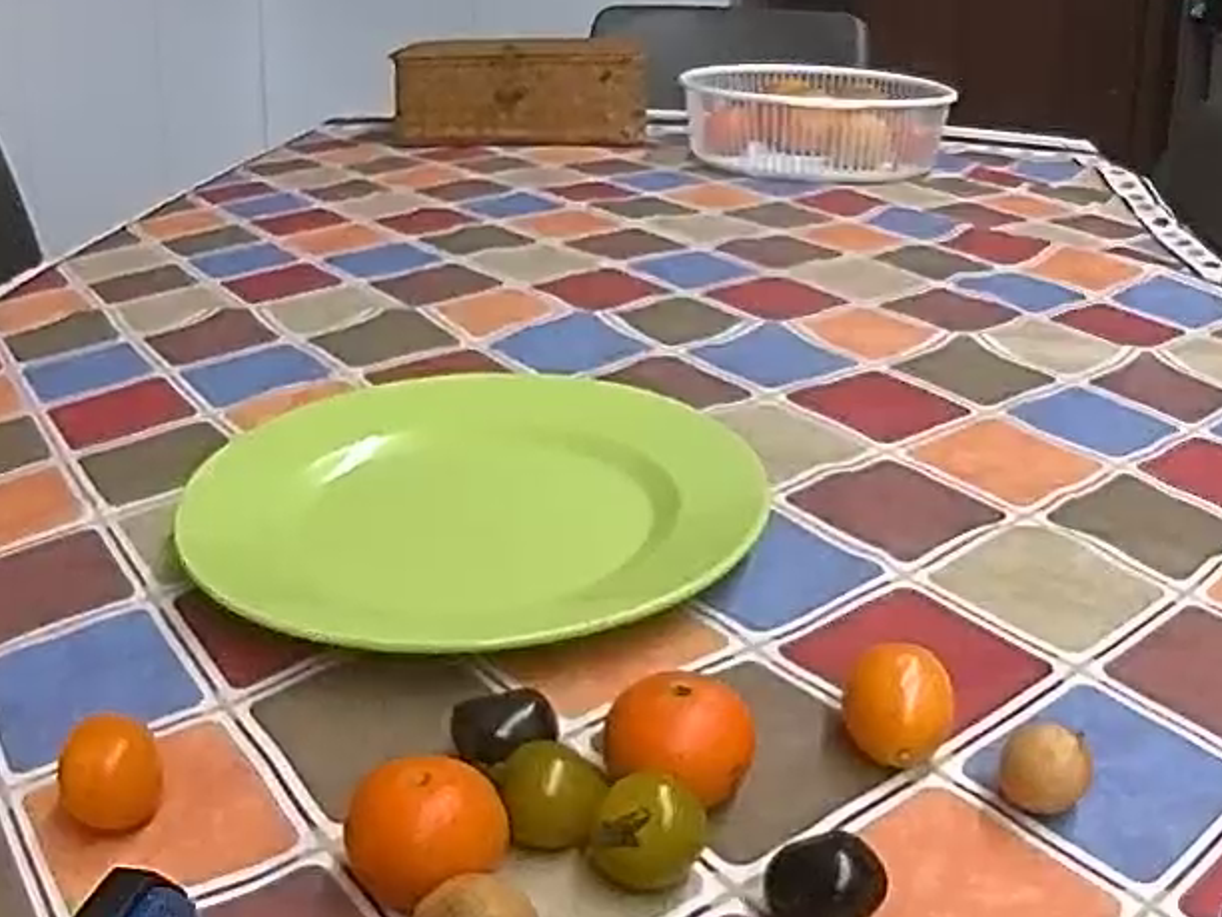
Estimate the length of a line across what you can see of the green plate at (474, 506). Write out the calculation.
Real span: about 22.1 cm
Edges: (171, 525), (772, 501)
Span in pixels = sqrt((772 - 171)^2 + (525 - 501)^2) = 601 px
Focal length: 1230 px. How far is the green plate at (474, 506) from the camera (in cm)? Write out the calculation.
Depth = focal length * real span / span in pixels = 1230 * 22.1 / 601 = 45.2 cm
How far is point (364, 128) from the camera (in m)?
1.283
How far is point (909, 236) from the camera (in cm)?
88.3
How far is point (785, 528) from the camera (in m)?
0.471
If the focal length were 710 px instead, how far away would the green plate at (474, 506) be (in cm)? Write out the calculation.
Depth = focal length * real span / span in pixels = 710 * 22.1 / 601 = 26.1 cm
